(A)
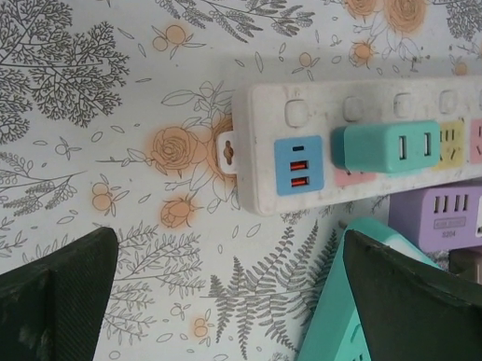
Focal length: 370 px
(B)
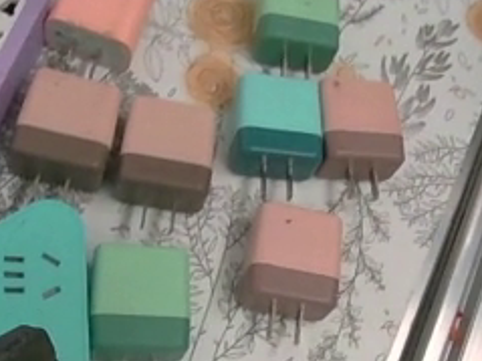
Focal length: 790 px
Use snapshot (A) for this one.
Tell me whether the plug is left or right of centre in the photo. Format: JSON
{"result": "right"}
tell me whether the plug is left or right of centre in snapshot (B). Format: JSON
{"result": "left"}
